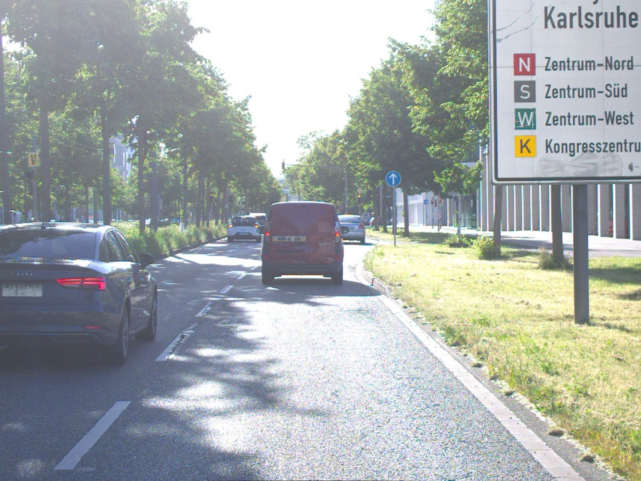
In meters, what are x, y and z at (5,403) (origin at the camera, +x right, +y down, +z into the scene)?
(-2.61, 1.34, 11.34)

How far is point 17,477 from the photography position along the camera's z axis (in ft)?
26.9

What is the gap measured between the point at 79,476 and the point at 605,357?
7387 mm

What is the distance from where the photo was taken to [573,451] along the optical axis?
904 cm

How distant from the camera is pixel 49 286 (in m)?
12.1

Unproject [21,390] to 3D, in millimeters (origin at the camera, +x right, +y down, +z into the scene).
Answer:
(-2643, 1314, 12121)

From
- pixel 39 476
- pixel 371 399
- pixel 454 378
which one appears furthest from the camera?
pixel 454 378

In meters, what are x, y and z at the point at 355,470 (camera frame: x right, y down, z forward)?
(0.22, 1.41, 8.48)

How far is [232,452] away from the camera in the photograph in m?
9.13

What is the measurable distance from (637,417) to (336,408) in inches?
96.9

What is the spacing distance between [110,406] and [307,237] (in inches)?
681

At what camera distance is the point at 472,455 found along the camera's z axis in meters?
9.08

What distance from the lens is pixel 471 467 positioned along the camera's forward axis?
8.69 metres

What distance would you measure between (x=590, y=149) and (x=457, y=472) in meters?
9.85

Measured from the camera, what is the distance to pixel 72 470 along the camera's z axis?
27.9 ft

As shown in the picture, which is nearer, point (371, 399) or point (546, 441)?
point (546, 441)

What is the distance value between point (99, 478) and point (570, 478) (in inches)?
111

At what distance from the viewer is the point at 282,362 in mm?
14545

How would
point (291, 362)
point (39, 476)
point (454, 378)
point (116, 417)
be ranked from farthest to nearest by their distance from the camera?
point (291, 362) → point (454, 378) → point (116, 417) → point (39, 476)

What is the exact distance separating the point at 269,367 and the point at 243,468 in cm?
557

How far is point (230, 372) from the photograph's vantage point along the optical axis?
542 inches

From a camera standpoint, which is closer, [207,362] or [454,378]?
[454,378]

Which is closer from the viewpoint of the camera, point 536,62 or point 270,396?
point 270,396
